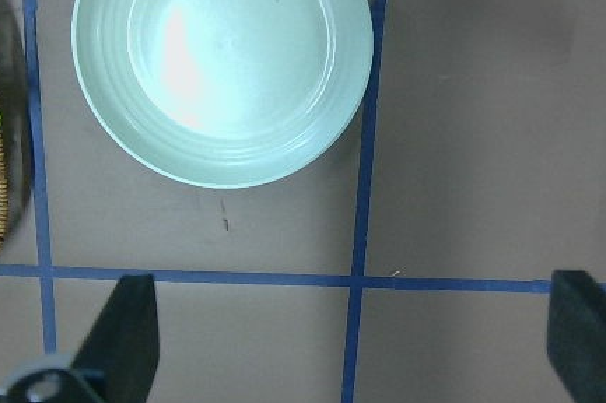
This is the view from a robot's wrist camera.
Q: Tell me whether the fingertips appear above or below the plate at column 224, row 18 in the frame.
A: Below
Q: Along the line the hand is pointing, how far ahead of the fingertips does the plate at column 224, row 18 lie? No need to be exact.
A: Approximately 30 cm
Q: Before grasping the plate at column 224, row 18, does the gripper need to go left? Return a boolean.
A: True
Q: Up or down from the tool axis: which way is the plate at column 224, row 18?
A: Up
